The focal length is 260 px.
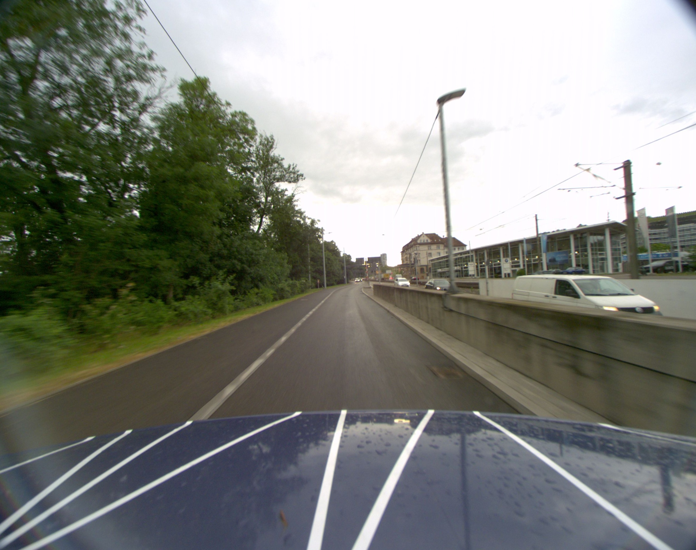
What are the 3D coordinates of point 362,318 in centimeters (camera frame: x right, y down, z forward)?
(58, 180, 1063)

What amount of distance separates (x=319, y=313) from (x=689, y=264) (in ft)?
151

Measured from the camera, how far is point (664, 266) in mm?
32011

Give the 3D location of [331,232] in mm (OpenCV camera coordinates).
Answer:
(-2944, -7558, 46199)

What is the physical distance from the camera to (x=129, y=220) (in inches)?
470

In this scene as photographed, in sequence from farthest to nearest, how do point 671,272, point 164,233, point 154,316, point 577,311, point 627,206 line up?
point 671,272, point 627,206, point 164,233, point 577,311, point 154,316

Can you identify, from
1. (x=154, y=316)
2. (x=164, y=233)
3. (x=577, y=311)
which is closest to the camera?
(x=154, y=316)

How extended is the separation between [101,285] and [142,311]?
305cm

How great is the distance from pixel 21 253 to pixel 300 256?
30.2 meters

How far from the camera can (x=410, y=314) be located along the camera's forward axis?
31.5 feet

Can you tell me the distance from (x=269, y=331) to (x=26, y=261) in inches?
551

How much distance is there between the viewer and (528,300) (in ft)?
36.8

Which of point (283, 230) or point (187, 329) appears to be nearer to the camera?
point (187, 329)

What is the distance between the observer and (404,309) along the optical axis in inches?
413

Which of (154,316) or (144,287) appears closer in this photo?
(154,316)

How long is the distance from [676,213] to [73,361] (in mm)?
53087

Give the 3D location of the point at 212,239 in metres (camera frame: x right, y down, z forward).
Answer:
(-8.73, -2.29, 16.52)

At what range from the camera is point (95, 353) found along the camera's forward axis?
6.76m

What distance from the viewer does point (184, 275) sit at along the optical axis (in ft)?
54.8

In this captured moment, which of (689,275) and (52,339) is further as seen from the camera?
(689,275)

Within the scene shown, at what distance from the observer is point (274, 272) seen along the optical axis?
2401cm

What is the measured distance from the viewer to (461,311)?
5.18 meters

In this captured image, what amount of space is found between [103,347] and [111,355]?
1.13 feet
